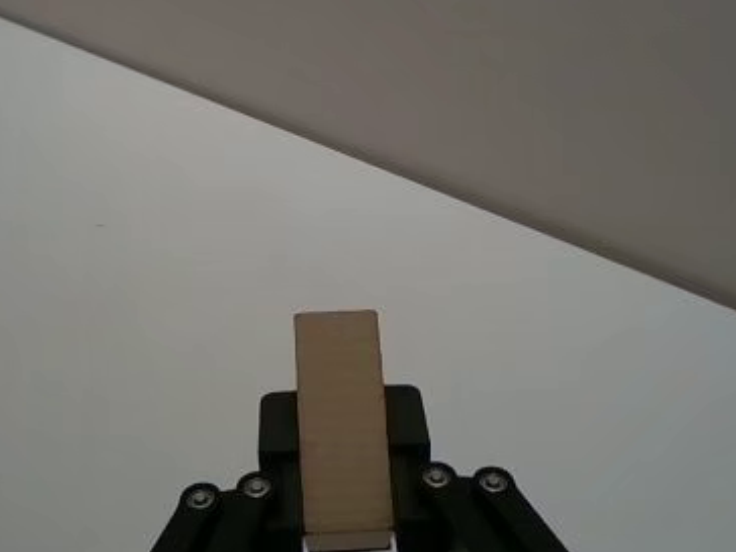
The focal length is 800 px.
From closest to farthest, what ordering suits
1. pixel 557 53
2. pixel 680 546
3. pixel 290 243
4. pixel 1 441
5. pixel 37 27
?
pixel 680 546 < pixel 1 441 < pixel 557 53 < pixel 290 243 < pixel 37 27

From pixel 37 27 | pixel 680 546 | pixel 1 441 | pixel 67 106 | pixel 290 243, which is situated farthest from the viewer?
pixel 37 27

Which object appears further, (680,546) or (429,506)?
(680,546)

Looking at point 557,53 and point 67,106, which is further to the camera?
point 67,106

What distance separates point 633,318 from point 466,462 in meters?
0.121

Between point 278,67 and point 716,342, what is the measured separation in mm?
298

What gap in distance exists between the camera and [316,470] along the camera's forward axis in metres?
0.160

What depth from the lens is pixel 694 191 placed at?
391 mm

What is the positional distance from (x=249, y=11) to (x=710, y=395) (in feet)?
1.102

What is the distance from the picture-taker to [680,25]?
345 millimetres

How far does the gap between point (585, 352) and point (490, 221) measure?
0.099 meters

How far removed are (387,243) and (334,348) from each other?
0.281 metres

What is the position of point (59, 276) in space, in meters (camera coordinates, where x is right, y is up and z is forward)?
(-0.170, 0.000, 0.430)

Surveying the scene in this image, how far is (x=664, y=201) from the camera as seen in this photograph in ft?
1.325

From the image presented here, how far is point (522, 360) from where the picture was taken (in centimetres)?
39.3

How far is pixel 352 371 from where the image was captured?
0.168 meters

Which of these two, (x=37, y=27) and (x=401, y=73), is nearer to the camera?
(x=401, y=73)

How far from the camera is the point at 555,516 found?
340 mm

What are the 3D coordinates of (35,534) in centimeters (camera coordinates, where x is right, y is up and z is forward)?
(-13.7, -10.6, 32.8)

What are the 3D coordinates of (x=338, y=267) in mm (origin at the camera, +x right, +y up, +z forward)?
(-17, 5, 435)

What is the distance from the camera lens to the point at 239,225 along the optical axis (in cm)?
46.0

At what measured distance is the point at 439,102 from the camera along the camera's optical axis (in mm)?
446
